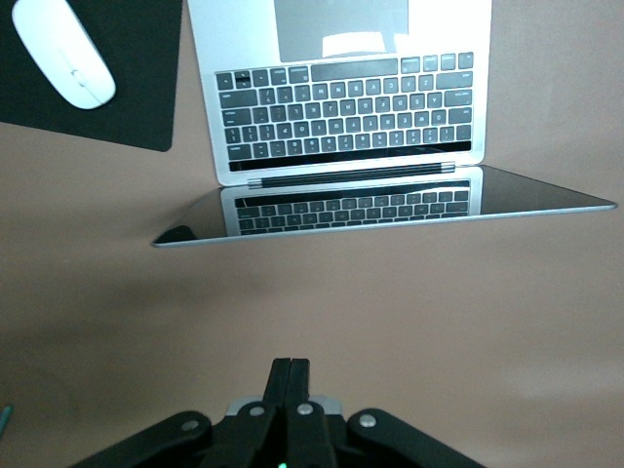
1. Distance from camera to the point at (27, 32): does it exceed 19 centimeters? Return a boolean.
True
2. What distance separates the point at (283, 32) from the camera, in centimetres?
38.0
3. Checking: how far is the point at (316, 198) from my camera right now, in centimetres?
35.1
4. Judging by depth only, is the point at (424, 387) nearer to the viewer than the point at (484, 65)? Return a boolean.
False
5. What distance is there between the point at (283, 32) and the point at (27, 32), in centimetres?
24.5
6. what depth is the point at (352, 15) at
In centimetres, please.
37.8
